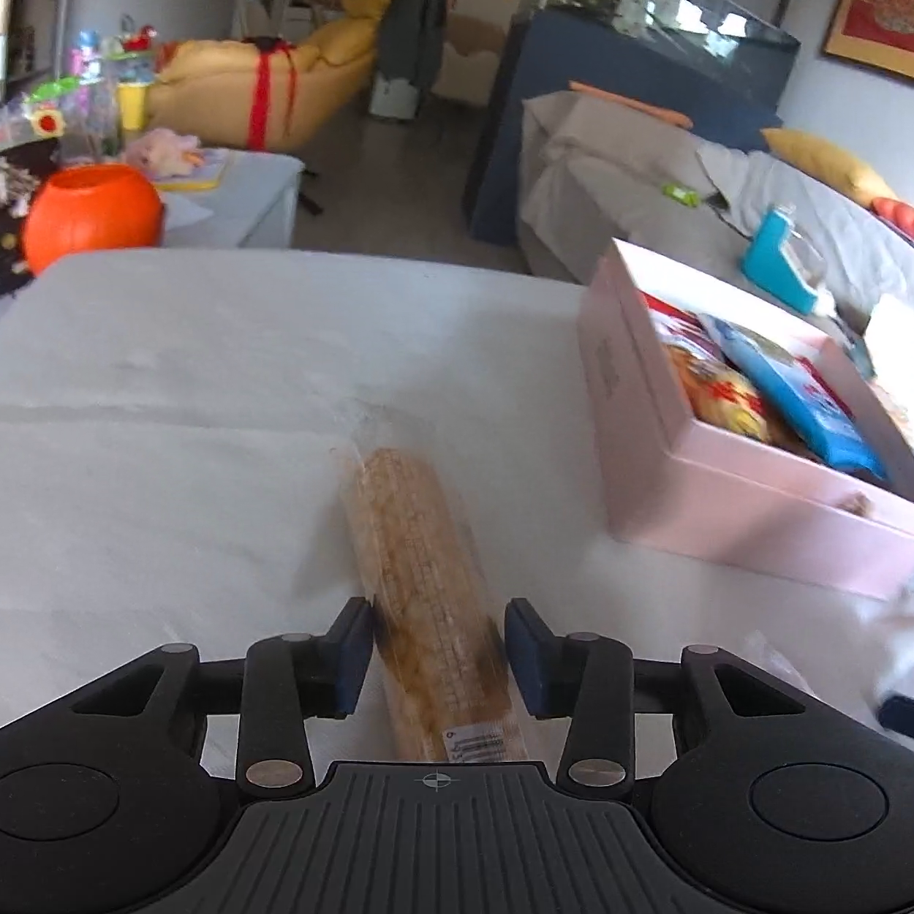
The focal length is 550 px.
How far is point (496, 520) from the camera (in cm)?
21.8
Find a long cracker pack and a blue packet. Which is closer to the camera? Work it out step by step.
Long cracker pack: pixel (425, 585), depth: about 14.1 cm
Blue packet: pixel (806, 403), depth: about 24.7 cm
Comparison: 14.1 < 24.7
Answer: long cracker pack
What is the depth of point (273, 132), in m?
1.387
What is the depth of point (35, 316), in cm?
24.8
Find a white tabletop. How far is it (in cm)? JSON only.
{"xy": [140, 454], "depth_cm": 20.0}
